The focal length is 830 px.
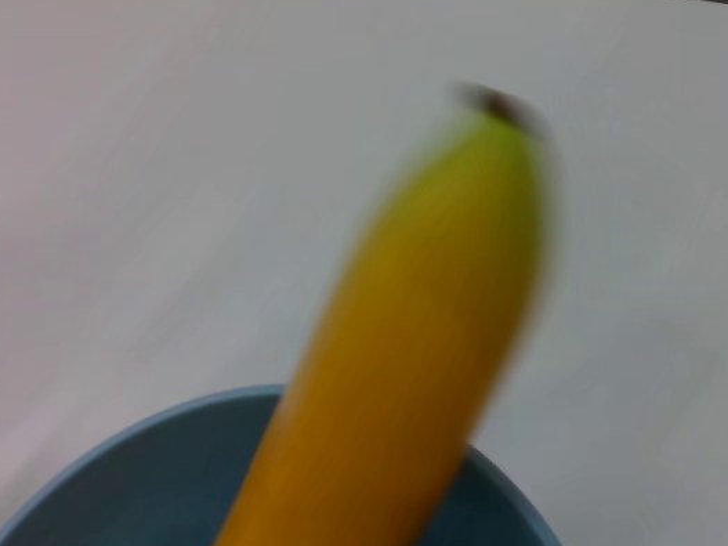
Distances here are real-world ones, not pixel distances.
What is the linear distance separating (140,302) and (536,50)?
0.784 ft

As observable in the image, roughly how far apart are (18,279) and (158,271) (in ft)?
0.254

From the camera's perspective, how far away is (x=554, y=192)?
1.215 feet

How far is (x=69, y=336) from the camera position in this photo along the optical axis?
1.281ft

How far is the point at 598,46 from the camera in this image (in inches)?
16.79

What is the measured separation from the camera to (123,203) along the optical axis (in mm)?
444

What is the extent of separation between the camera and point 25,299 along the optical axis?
1.359 feet

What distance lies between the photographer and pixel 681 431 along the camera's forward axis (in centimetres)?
28.6

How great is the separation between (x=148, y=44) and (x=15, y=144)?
0.345 feet

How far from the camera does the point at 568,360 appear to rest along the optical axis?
0.315 meters

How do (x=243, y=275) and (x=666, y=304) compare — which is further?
(x=243, y=275)

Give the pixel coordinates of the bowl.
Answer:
[91,527]

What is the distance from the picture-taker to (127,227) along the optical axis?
0.430 m

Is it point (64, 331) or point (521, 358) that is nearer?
point (521, 358)

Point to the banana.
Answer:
(408, 361)

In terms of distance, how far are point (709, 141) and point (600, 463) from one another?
16.3 cm

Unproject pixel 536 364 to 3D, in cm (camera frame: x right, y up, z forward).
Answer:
(6.5, -3.4, 31.7)

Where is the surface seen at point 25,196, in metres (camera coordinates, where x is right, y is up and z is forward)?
(-0.187, 0.042, 0.469)
